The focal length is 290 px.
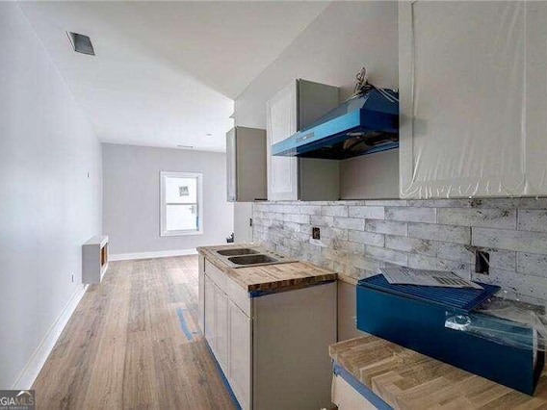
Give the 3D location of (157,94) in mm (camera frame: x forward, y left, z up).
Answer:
(3977, 1570, 1499)

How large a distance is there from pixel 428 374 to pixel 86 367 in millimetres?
2938

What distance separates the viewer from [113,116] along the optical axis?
16.5ft

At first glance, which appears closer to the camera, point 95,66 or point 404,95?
point 404,95

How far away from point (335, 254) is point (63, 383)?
8.04 feet

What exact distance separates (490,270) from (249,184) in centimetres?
207

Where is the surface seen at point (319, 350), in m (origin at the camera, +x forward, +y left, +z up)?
(1.91, -0.31, -0.97)

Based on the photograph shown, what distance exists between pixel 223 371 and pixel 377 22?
2.65 meters

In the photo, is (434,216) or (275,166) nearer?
(434,216)

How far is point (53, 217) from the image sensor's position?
3.07 metres

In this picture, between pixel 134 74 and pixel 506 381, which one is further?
pixel 134 74

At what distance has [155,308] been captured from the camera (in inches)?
161

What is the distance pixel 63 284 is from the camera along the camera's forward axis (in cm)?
351

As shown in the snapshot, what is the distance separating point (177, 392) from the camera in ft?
7.54

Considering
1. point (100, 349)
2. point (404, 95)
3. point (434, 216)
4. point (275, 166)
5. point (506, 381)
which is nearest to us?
point (506, 381)

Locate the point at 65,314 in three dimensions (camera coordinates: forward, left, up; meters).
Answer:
(3.56, 2.50, -1.31)

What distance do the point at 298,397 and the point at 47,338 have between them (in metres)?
2.55

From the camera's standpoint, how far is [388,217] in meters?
1.64

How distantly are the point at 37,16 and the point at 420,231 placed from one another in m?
3.24

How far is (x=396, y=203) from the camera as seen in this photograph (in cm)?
159

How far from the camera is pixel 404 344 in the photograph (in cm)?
103

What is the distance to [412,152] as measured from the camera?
1086mm

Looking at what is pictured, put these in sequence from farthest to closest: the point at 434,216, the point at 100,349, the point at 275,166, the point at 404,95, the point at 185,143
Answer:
the point at 185,143 > the point at 100,349 > the point at 275,166 > the point at 434,216 > the point at 404,95
